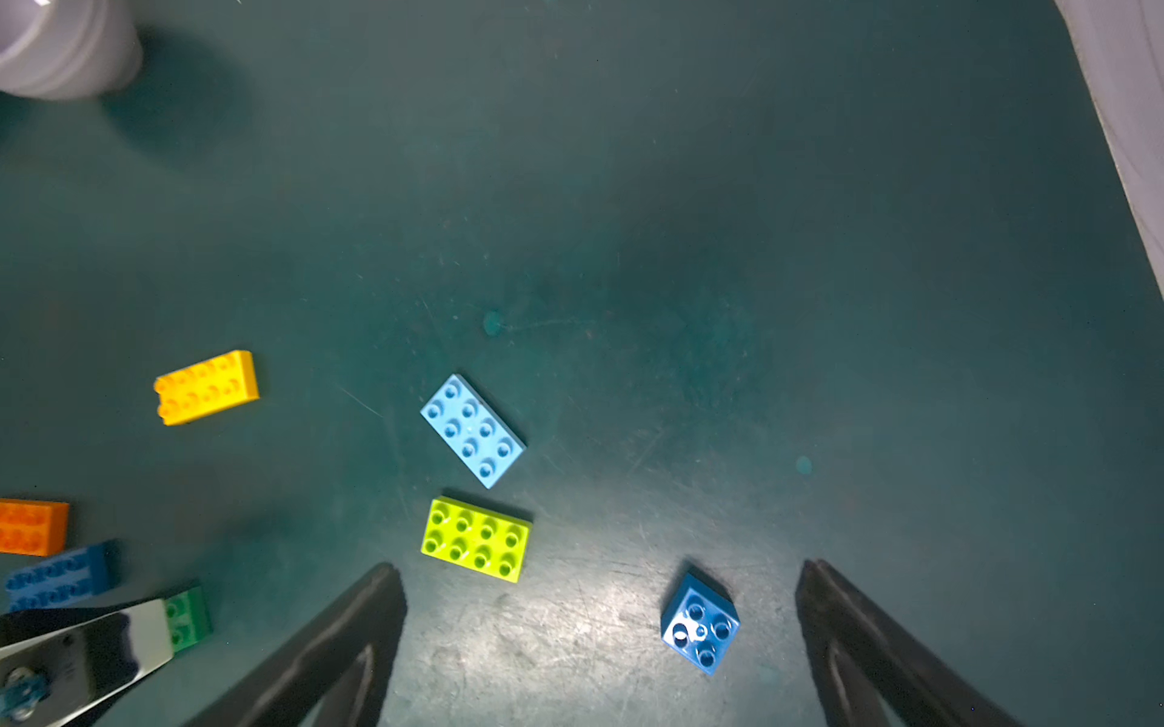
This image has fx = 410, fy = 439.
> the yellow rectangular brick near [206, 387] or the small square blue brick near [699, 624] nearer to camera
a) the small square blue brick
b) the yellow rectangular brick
a
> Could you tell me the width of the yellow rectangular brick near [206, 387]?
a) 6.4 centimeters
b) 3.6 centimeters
b
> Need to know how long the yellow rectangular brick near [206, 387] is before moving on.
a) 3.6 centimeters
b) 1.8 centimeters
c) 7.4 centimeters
c
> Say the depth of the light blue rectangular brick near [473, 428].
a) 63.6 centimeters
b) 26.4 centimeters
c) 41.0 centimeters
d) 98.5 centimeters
b
